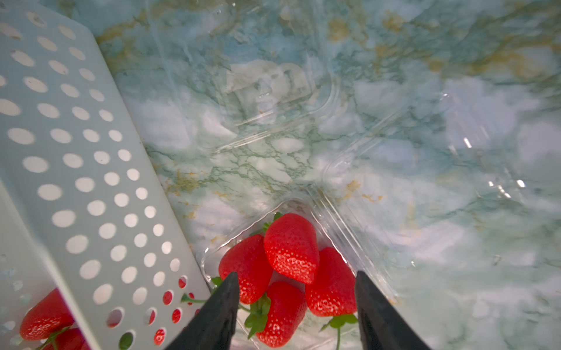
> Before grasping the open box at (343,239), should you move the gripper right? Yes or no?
yes
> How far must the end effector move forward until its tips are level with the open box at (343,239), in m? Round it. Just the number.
0.05
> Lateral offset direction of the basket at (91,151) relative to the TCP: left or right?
left
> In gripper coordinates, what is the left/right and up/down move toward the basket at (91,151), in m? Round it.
left 0.13 / up 0.04
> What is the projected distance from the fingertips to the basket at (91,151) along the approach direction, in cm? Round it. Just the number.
6
